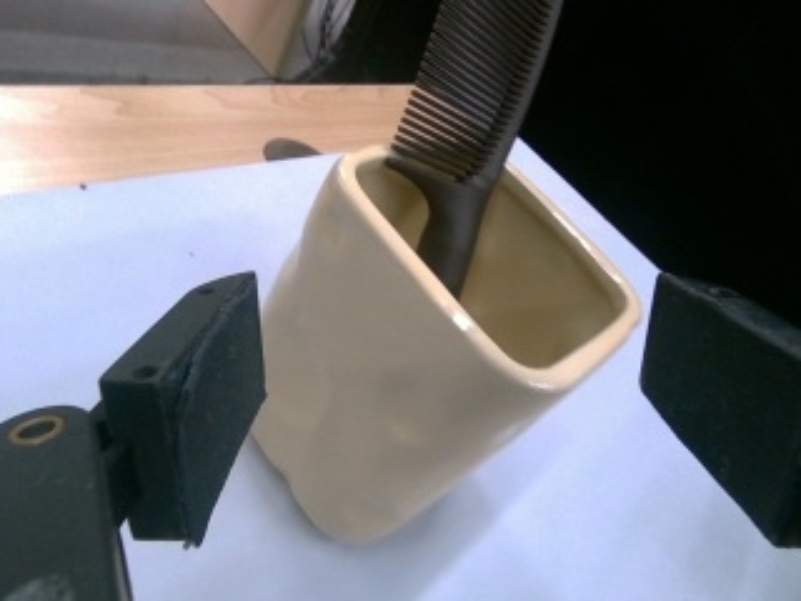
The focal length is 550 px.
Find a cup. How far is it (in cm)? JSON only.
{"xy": [414, 374], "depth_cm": 13.3}
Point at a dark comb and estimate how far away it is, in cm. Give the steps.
Location: (491, 36)
Endpoints: (405, 112), (509, 148)
Apparent size = √((509 - 405)² + (148 - 112)²) = 110 px
True size ≈ 3.3 cm
Depth = focal length · true size / apparent size = 550 · 3.3 / 110 = 16.5 cm
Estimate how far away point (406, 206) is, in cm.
17.0
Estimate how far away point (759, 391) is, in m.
0.075
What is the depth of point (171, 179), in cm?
27.5
